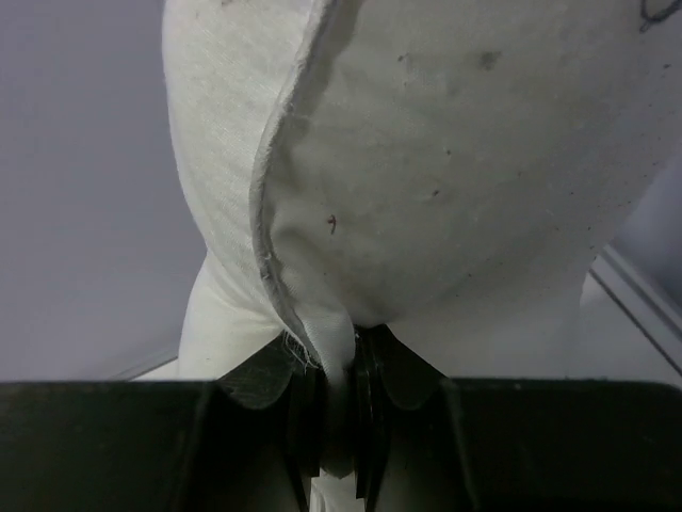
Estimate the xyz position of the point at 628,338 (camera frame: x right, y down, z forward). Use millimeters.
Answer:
(327, 95, 469)

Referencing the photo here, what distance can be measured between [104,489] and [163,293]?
0.755 meters

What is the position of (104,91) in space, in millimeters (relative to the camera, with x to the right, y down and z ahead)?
(-277, -193, 492)

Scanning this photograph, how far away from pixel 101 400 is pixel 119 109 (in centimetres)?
56.9

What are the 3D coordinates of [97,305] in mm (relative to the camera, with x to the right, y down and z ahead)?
(-416, 88, 717)

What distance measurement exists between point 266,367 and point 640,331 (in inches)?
20.81

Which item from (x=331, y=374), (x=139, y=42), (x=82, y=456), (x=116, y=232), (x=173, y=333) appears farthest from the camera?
(x=173, y=333)

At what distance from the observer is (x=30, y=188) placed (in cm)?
55.5

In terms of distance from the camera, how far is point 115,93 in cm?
49.6

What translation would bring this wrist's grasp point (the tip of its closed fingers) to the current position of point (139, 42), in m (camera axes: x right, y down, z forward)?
(-0.220, -0.256, 0.315)

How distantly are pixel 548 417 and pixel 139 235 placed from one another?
685mm

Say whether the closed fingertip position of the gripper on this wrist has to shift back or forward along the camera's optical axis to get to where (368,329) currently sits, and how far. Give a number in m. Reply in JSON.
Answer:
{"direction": "back", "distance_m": 0.038}

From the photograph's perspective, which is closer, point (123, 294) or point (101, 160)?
point (101, 160)

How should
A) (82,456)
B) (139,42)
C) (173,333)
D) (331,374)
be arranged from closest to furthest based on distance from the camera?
(82,456) → (331,374) → (139,42) → (173,333)

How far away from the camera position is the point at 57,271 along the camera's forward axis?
2.144 ft

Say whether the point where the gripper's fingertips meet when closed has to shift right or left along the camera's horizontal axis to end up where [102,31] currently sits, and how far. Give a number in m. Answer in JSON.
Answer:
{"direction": "left", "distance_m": 0.254}

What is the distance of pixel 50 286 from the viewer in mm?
671

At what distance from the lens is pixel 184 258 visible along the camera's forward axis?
2.236ft

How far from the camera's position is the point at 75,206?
584 millimetres

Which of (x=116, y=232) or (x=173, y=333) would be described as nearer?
(x=116, y=232)

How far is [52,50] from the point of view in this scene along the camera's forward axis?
0.455 meters

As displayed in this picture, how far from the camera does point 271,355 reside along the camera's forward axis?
0.304 ft

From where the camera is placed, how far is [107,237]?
62.8 centimetres

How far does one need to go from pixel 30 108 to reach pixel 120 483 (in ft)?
1.997

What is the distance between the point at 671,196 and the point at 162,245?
66.9 centimetres

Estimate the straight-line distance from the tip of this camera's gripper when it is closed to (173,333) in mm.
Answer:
731

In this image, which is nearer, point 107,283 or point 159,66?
point 159,66
